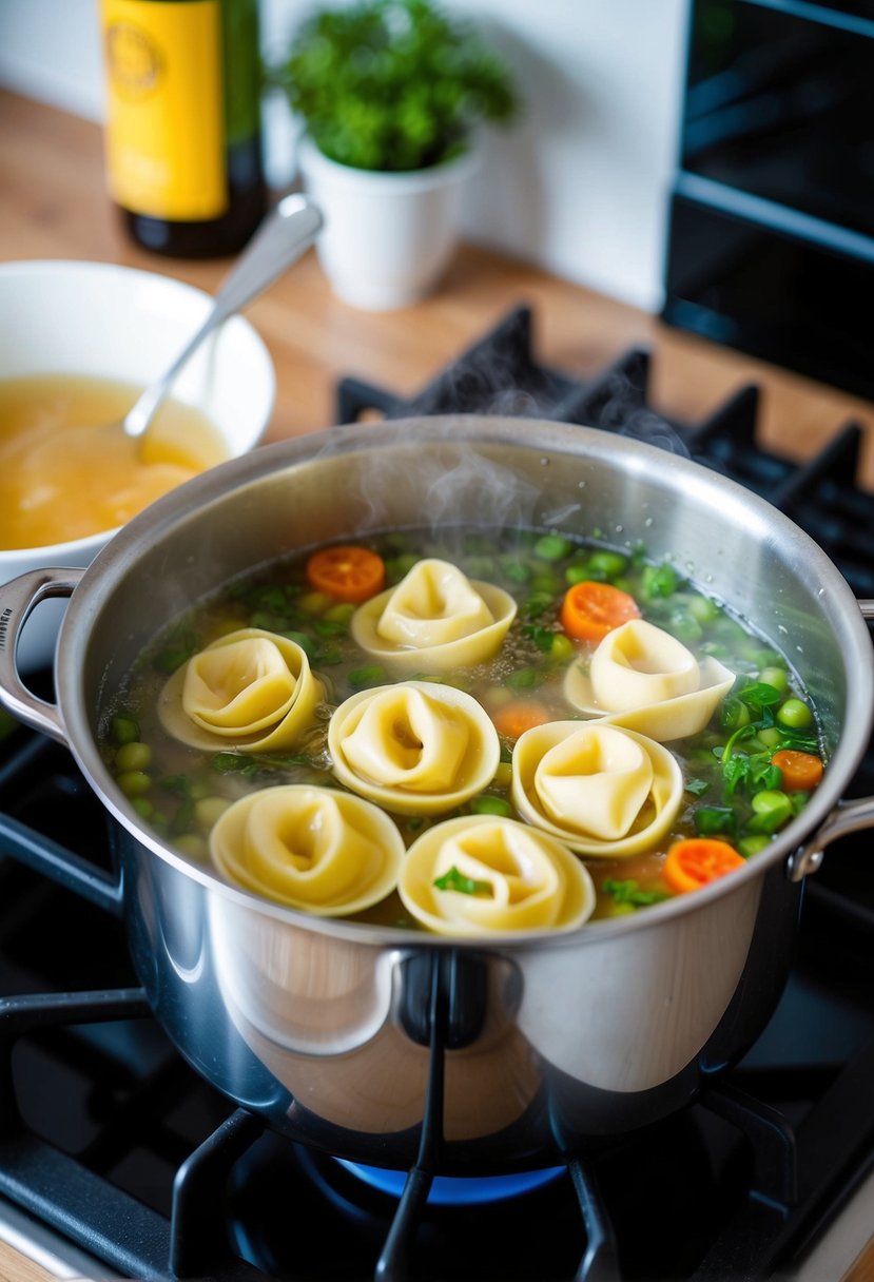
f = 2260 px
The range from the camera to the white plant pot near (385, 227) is 0.976 m.
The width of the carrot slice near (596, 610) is 0.026 m.
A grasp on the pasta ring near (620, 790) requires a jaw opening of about 0.053 m.
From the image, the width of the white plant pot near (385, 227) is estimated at 0.070 m.
